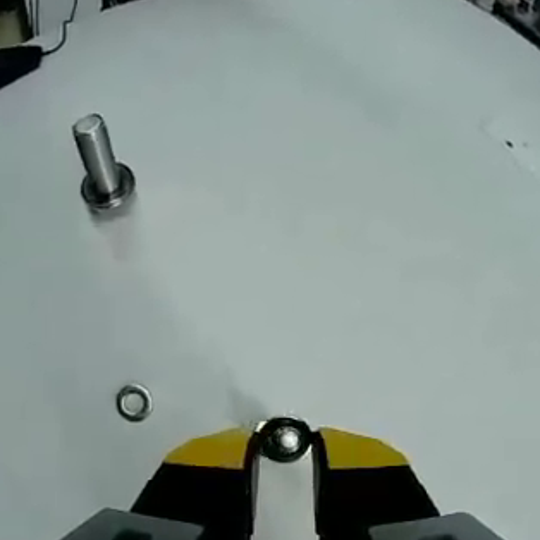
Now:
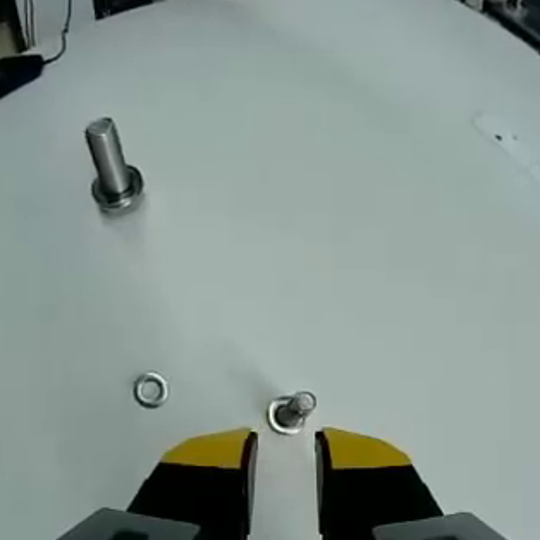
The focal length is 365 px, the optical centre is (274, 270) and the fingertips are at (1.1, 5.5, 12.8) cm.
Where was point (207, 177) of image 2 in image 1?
[201, 177]
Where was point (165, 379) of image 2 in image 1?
[149, 392]
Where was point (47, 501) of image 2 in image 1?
[31, 510]
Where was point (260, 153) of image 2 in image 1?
[259, 154]
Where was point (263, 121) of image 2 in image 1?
[265, 119]
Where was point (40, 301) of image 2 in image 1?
[26, 304]
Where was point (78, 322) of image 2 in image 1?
[63, 328]
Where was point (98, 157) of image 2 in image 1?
[87, 154]
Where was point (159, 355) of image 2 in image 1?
[144, 364]
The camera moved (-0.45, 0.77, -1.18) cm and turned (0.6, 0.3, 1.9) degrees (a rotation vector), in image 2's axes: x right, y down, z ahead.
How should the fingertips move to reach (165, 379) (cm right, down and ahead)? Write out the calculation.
Match in image 1: (149, 392)
Lens distortion: too large to triangulate
Depth: about 18.2 cm
Right of the camera: about -5.8 cm
Down from the camera: about 5.8 cm
Offset = (right, down, depth) - fingertips = (-5.8, 5.8, 18.2) - (1.1, 5.5, 12.8) = (-6.9, 0.3, 5.4) cm
Between the fingers? no
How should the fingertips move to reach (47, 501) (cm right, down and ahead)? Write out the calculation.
Match in image 1: (31, 510)
Lens distortion: too large to triangulate
Depth: about 13.8 cm
Right of the camera: about -12.3 cm
Down from the camera: about 12.5 cm
Offset = (right, down, depth) - fingertips = (-12.3, 12.5, 13.8) - (1.1, 5.5, 12.8) = (-13.4, 7.0, 1.0) cm
Between the fingers? no
